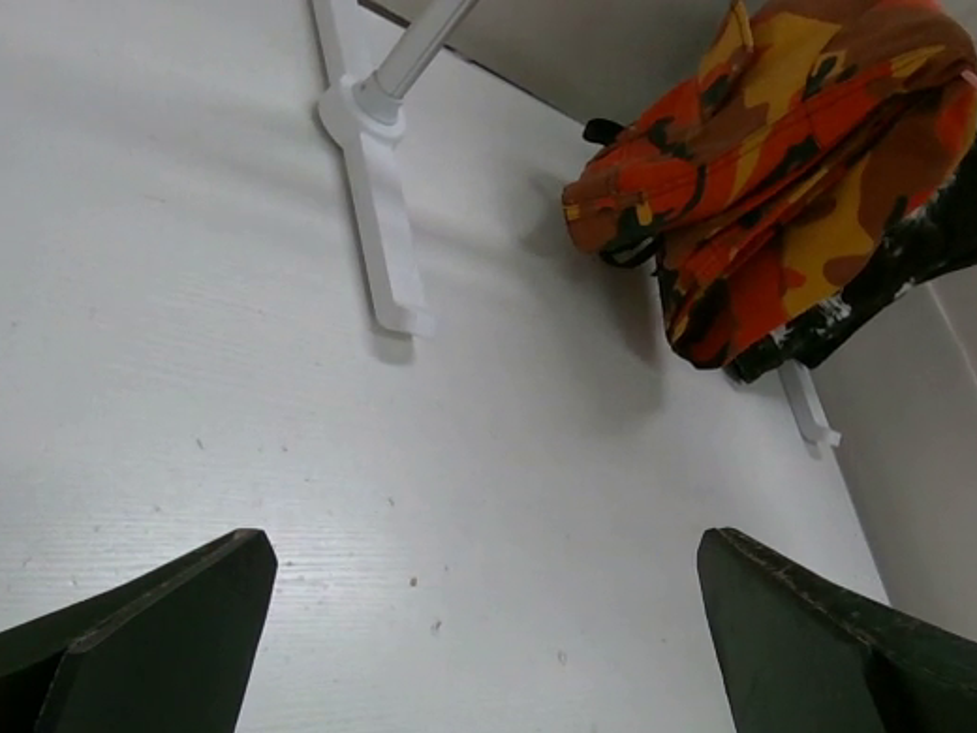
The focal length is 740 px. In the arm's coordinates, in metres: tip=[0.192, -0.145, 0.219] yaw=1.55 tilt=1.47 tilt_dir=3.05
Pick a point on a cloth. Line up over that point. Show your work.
Cloth: at (825, 117)
Where the gripper would land: (179, 731)
Offset right in the picture ≈ 0.242 m
Offset up in the picture ≈ 0.351 m
Picture right, in the arm's axes = (cos(yaw), sin(yaw)) = (cos(1.55), sin(1.55)) = (0.021, 1.000)
Picture up, in the arm's axes = (-sin(yaw), cos(yaw)) = (-1.000, 0.021)
Move = offset right · picture right + offset up · picture up = 0.242 · (0.021, 1.000) + 0.351 · (-1.000, 0.021) = (-0.346, 0.249) m
New position = tip + move = (0.192, -0.145) + (-0.346, 0.249) = (-0.154, 0.104) m
Distance to move = √((-0.346)² + 0.249²) = 0.426 m
Lined up before moving (within 0.02 m)? 0.426 ≥ 0.02, so no
